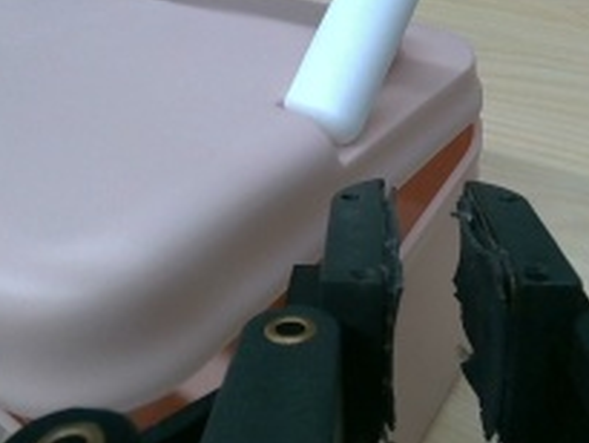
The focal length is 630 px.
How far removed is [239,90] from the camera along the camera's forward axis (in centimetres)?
15.7

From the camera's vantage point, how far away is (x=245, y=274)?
11.8cm

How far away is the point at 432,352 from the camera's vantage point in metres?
0.229

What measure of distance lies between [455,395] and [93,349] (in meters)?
0.205

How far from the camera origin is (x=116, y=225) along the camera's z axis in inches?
3.92

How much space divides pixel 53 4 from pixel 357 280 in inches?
7.57

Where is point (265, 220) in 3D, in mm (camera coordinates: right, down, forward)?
(-5, 0, 118)

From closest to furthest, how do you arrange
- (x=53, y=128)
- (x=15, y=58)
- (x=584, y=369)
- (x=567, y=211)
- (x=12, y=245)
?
1. (x=584, y=369)
2. (x=12, y=245)
3. (x=53, y=128)
4. (x=15, y=58)
5. (x=567, y=211)

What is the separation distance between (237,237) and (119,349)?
0.026 metres

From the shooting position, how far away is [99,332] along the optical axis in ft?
0.329

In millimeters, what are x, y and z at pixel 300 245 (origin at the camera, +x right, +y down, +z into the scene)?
(2, 5, 135)

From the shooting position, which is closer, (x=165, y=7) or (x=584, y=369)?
(x=584, y=369)

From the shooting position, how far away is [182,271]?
0.333ft

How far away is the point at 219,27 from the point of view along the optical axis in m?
0.194

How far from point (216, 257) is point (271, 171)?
0.022 meters

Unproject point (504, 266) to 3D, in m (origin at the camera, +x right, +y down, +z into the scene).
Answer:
(0.027, 0.006, 0.077)

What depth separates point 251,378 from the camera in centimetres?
6.2

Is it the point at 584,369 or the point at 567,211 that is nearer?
the point at 584,369

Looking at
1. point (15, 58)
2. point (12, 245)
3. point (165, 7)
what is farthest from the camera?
point (165, 7)

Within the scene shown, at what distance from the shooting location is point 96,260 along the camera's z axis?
0.348 feet

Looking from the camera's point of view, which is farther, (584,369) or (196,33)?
(196,33)

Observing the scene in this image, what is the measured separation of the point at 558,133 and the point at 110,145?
0.944 feet

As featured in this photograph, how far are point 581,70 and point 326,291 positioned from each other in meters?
0.357
